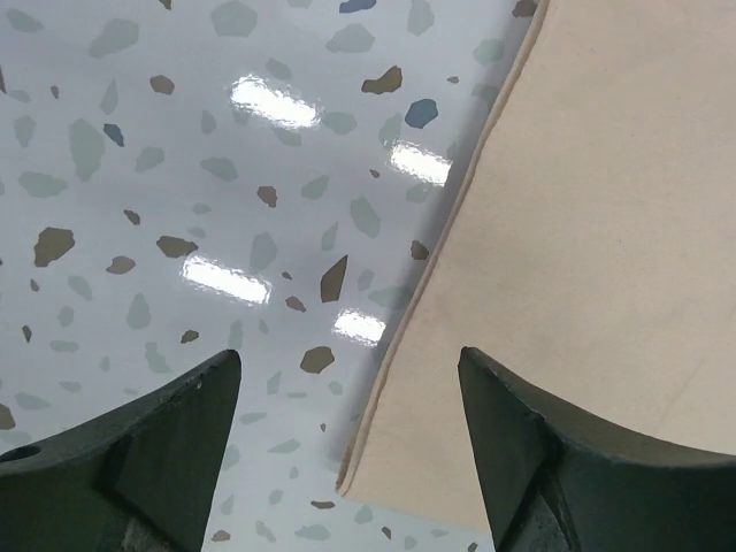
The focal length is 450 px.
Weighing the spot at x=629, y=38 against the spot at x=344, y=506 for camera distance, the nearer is the spot at x=629, y=38.
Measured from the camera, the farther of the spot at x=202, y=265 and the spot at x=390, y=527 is the spot at x=390, y=527.
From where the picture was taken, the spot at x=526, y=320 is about 0.24 m away.
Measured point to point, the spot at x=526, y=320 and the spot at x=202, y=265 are 0.17 m apart.
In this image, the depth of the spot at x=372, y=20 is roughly 0.20 m.
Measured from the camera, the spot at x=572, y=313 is 0.24 m away.
